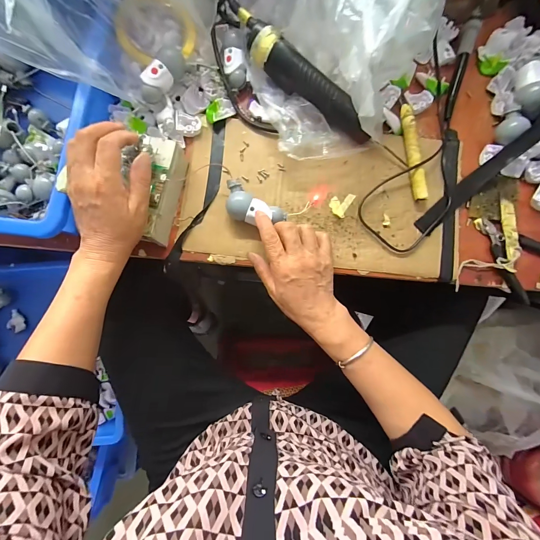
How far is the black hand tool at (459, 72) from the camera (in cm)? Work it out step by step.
Edges: (477, 17), (444, 122)
Real size parallel to the image plane ≈ 15.2 cm
Apparent size = √((477 − 444)² + (122 − 17)²) = 110 px
Focal length ≈ 280 px
Depth = focal length × real size / apparent size = 280 × 15.2 / 110 = 38.7 cm
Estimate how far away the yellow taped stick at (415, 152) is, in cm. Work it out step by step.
Edges: (404, 104), (421, 200)
Real size parallel to the image plane ≈ 13.0 cm
Apparent size = √((421 − 404)² + (200 − 104)²) = 97 px
Depth = focal length × real size / apparent size = 280 × 13.0 / 97 = 37.5 cm
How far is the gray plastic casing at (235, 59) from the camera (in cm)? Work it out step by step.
Edges: (229, 28), (237, 91)
Real size parallel to the image plane ≈ 8.5 cm
Apparent size = √((237 − 229)² + (91 − 28)²) = 64 px
Depth = focal length × real size / apparent size = 280 × 8.5 / 64 = 37.2 cm
